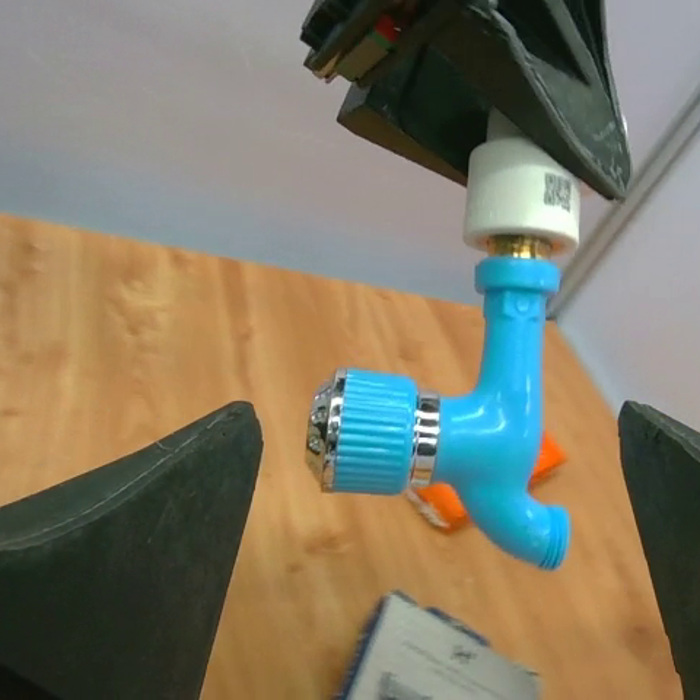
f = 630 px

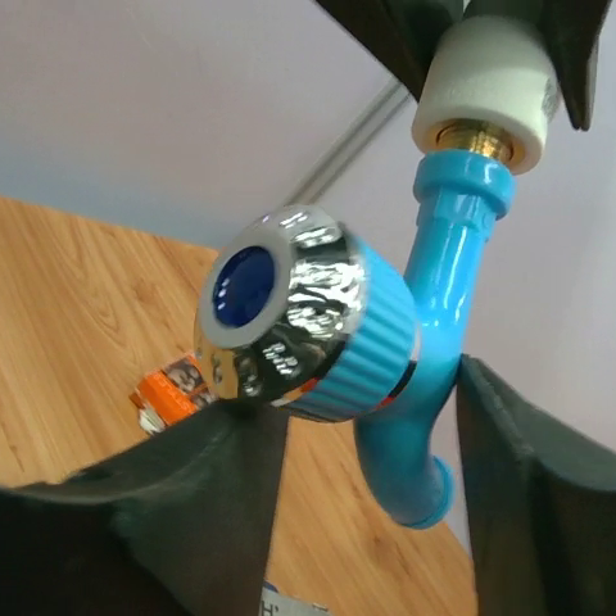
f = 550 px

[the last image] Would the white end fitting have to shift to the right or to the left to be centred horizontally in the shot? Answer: left
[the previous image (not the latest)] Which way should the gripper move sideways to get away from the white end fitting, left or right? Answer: left
